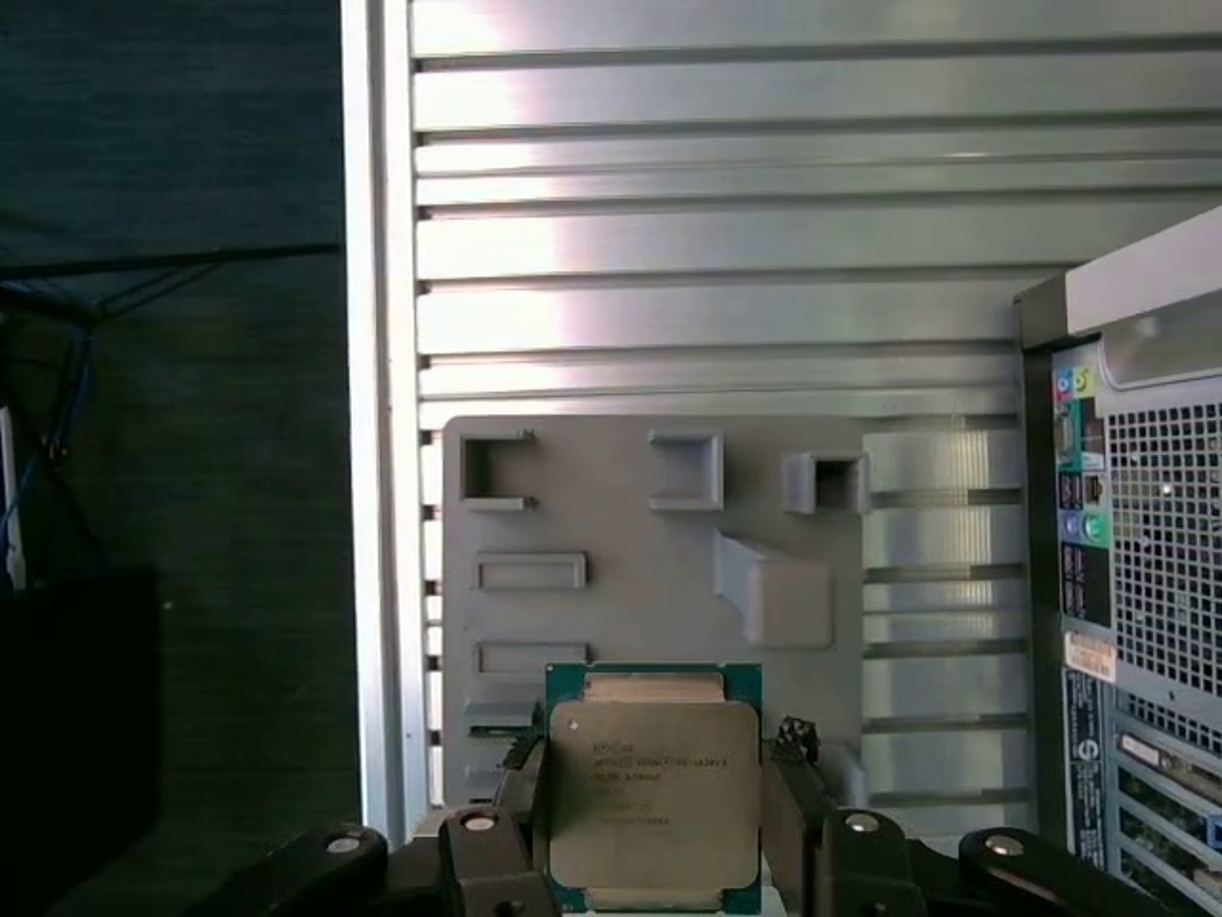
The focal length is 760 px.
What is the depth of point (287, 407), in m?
1.230
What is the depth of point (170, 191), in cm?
124.1
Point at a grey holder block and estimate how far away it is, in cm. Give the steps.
Location: (778, 591)
Edges: (773, 551), (773, 648)
Size in pixels = 648 - 551 = 97 px
Actual size ≈ 3.2 cm
Depth = focal length * actual size / size in pixels = 760 * 3.2 / 97 = 25.1 cm
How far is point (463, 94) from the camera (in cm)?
39.9
